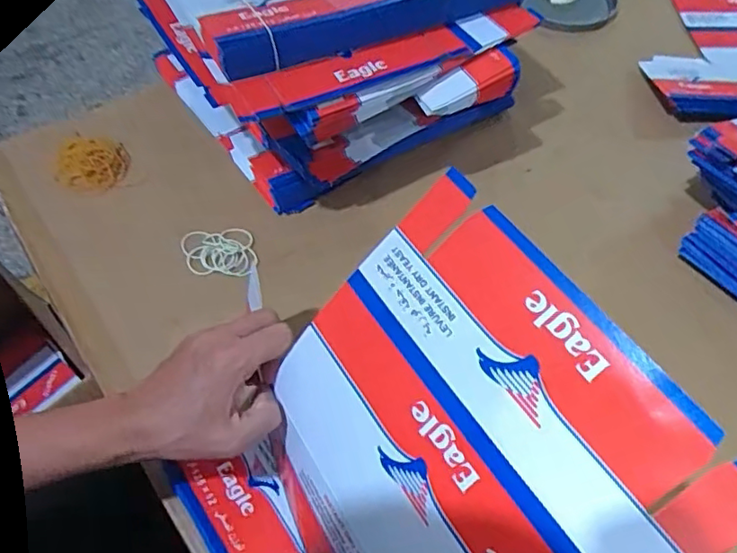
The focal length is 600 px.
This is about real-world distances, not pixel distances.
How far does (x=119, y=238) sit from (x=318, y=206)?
23.0 cm

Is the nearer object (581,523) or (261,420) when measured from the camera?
(581,523)

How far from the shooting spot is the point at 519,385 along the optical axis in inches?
12.55

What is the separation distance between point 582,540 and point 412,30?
516 mm

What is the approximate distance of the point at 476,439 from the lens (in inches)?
13.00

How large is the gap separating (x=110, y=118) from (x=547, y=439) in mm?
710

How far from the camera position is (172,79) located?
0.79 m

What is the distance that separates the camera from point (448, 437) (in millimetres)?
337

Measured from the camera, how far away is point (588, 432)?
29.9 cm

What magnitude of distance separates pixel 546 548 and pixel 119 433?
273mm

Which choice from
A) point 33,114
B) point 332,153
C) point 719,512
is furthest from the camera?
point 33,114

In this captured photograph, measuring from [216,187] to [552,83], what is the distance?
48.9cm

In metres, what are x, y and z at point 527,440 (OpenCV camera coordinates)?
(0.083, 0.086, 0.315)

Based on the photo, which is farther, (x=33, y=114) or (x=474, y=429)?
(x=33, y=114)

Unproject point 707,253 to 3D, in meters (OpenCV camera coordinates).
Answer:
(0.371, -0.025, 0.657)

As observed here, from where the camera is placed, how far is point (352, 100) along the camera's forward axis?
0.57 meters

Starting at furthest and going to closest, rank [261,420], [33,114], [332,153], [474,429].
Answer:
[33,114], [332,153], [261,420], [474,429]

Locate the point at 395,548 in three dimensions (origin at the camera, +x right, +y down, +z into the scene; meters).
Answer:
(0.016, 0.161, 0.357)

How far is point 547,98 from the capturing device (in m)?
0.83

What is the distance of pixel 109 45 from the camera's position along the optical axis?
2.25 m

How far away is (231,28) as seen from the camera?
0.55m

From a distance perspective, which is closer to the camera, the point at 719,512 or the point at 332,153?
the point at 719,512

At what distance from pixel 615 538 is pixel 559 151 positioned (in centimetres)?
56.4
